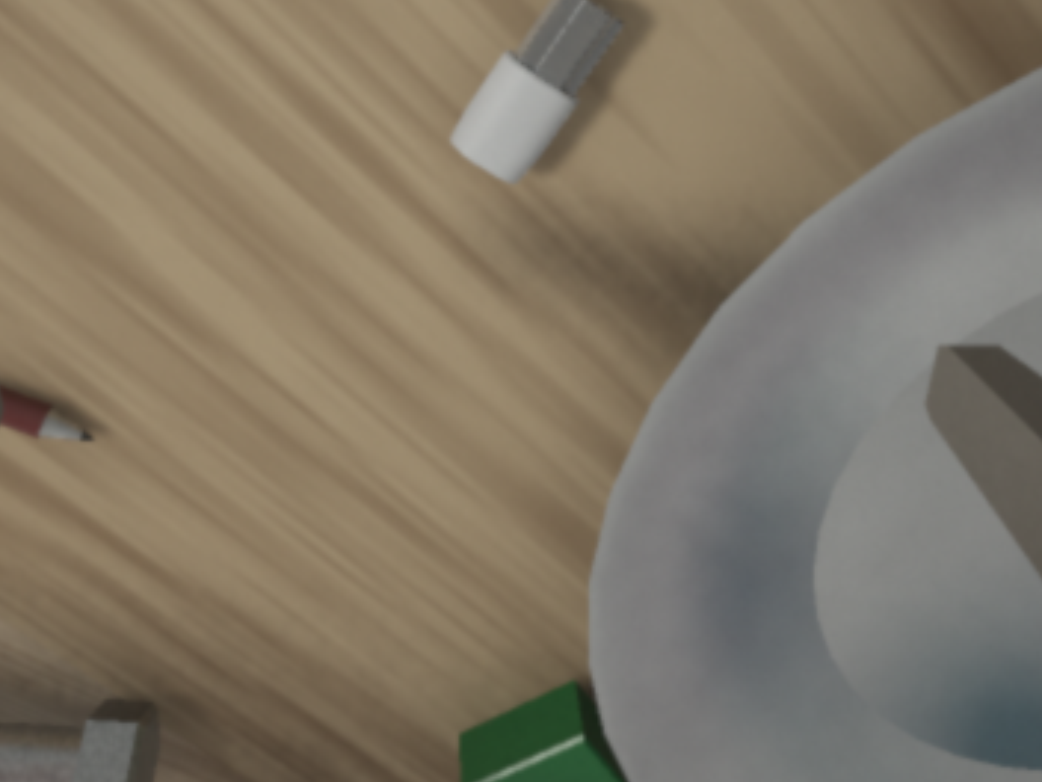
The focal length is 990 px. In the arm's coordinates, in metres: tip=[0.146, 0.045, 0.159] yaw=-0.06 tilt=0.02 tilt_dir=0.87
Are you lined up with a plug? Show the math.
Plug: at (534, 84)
Going straight down, the gripper lands at: (452, 154)
Offset right in the image ≈ 0.014 m
Offset up in the image ≈ 0.017 m
Image right, in the arm's axes = (cos(yaw), sin(yaw)) = (cos(-0.06), sin(-0.06)) = (0.998, -0.060)
Image up, in the arm's axes = (-sin(yaw), cos(yaw)) = (0.060, 0.998)
Move = offset right × image right + offset up × image up = 0.014 × (0.998, -0.060) + 0.017 × (0.060, 0.998) = (0.015, 0.016) m
New position = tip + move = (0.146, 0.045) + (0.015, 0.016) = (0.161, 0.061) m
Length of the move = √(0.015² + 0.016²) = 0.022 m
Lined up (within 0.02 m)? 0.022 ≥ 0.02, so no
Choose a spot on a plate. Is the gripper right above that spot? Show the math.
Plate: at (848, 525)
Going straight down, the gripper lands at: (452, 154)
Offset right in the image ≈ 0.085 m
Offset up in the image ≈ -0.084 m
Image right, in the arm's axes = (cos(yaw), sin(yaw)) = (cos(-0.06), sin(-0.06)) = (0.998, -0.060)
Image up, in the arm's axes = (-sin(yaw), cos(yaw)) = (0.060, 0.998)
Move = offset right × image right + offset up × image up = 0.085 × (0.998, -0.060) + (-0.084) × (0.060, 0.998) = (0.080, -0.089) m
New position = tip + move = (0.146, 0.045) + (0.080, -0.089) = (0.226, -0.044) m
Length of the move = √(0.080² + (-0.089)²) = 0.120 m
Lined up (within 0.02 m)? 0.120 ≥ 0.02, so no
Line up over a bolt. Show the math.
Bolt: at (16, 759)
Going straight down, the gripper lands at: (452, 154)
Offset right in the image ≈ -0.102 m
Offset up in the image ≈ -0.138 m
Image right, in the arm's axes = (cos(yaw), sin(yaw)) = (cos(-0.06), sin(-0.06)) = (0.998, -0.060)
Image up, in the arm's axes = (-sin(yaw), cos(yaw)) = (0.060, 0.998)
Move = offset right × image right + offset up × image up = -0.102 × (0.998, -0.060) + (-0.138) × (0.060, 0.998) = (-0.110, -0.132) m
New position = tip + move = (0.146, 0.045) + (-0.110, -0.132) = (0.036, -0.087) m
Length of the move = √((-0.110)² + (-0.132)²) = 0.172 m
Already lined up (within 0.02 m)? 0.172 ≥ 0.02, so no
